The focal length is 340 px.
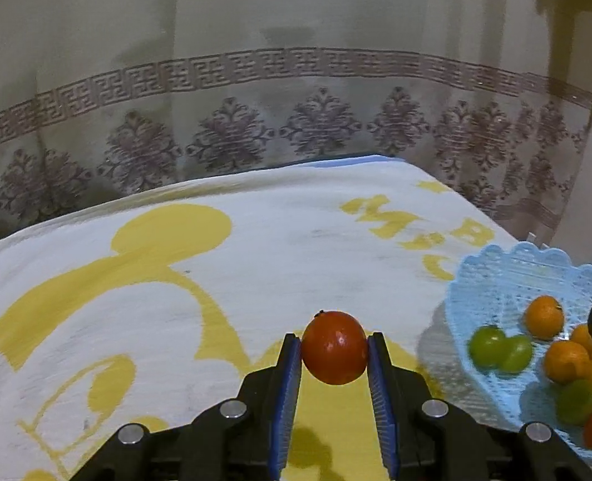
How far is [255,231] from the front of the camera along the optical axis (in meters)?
0.390

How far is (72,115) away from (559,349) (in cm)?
61.3

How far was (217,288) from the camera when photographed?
1.027 ft

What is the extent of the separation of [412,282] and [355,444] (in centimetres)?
16.3

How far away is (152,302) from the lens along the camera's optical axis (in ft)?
0.979

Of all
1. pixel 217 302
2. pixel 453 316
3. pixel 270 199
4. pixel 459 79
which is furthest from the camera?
pixel 459 79

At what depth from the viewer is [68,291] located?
302 millimetres

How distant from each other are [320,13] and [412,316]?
463 millimetres

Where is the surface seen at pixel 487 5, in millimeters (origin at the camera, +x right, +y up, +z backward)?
(319, 423, -426)

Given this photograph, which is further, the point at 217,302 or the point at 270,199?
the point at 270,199

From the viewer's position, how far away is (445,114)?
0.540 m

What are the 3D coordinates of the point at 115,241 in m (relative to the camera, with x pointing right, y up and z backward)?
(-0.223, 0.001, -0.380)

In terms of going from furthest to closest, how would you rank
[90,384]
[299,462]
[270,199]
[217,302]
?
1. [270,199]
2. [217,302]
3. [90,384]
4. [299,462]

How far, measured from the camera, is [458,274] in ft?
0.775

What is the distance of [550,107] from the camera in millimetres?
720

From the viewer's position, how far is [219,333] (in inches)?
10.74

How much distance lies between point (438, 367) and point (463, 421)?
0.186m

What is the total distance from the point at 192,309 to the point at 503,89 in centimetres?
64.4

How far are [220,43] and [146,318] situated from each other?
0.385 m

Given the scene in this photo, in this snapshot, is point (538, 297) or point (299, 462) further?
point (538, 297)

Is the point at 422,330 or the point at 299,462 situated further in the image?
the point at 422,330

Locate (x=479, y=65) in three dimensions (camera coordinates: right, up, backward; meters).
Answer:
(0.315, 0.317, -0.485)

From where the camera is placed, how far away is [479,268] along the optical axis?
0.253 meters
